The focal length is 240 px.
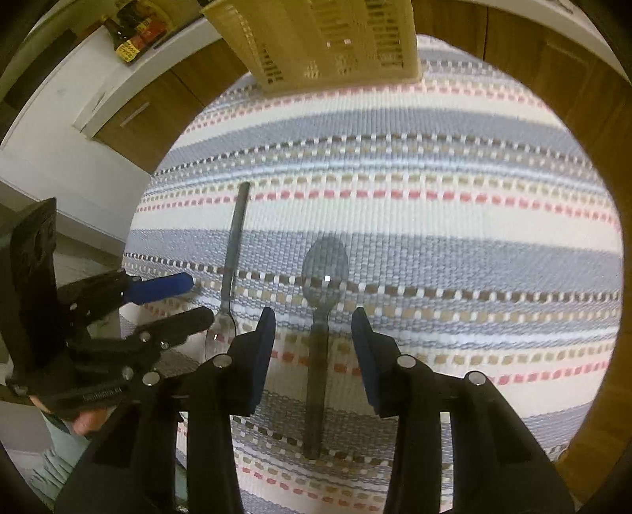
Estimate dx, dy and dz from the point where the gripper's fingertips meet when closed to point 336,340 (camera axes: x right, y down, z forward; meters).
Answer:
(0.013, 0.020, 0.028)

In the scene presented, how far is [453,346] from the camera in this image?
13.0cm

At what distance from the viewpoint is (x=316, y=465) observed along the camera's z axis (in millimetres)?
135

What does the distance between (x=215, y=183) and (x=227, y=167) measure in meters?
0.021

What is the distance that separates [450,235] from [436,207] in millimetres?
23

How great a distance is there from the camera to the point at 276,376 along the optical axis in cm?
16.4

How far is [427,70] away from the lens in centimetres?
18.4

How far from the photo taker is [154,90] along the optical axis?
1.155ft

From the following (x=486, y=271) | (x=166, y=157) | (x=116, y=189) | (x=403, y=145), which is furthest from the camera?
(x=116, y=189)

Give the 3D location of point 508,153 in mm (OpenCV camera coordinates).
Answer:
(161, -87, 140)

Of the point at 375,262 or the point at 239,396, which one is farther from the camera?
the point at 375,262

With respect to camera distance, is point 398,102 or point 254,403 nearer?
point 254,403

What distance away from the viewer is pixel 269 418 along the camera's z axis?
0.157 metres

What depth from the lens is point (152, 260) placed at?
0.248 metres

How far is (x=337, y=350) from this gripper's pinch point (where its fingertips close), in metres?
0.039

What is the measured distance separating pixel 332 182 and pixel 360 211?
0.113 feet

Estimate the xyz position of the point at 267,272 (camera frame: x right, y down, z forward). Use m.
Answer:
(-0.037, 0.012, 0.187)

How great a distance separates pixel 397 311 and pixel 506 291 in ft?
0.261

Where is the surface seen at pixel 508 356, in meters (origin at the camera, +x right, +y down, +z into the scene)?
(0.129, 0.066, 0.113)

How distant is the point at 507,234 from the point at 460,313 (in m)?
0.067

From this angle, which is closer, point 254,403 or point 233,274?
point 254,403

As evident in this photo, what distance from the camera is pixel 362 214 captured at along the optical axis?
17.3cm

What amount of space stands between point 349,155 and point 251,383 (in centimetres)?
18.0

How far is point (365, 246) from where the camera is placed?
0.166 meters

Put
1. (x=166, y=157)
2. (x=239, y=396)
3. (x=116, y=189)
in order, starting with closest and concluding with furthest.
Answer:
(x=239, y=396)
(x=166, y=157)
(x=116, y=189)

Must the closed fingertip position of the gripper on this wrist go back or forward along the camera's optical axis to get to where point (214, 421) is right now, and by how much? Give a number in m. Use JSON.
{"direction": "back", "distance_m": 0.078}

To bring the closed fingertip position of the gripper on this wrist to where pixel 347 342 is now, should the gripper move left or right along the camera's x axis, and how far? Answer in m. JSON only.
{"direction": "right", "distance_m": 0.021}
